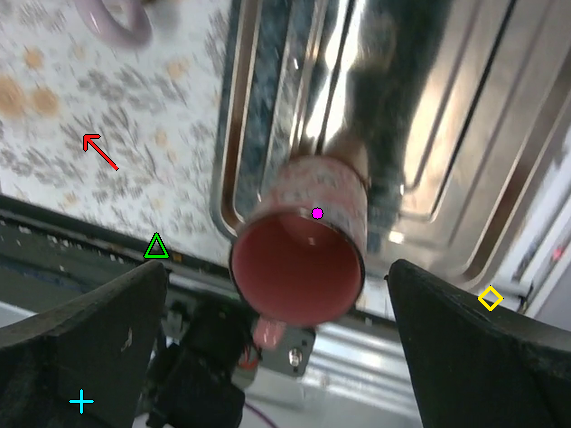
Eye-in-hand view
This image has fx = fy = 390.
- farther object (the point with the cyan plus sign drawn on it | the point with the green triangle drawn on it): point with the green triangle drawn on it
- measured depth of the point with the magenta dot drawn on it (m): 0.22
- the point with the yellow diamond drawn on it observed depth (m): 0.37
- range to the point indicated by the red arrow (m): 0.37
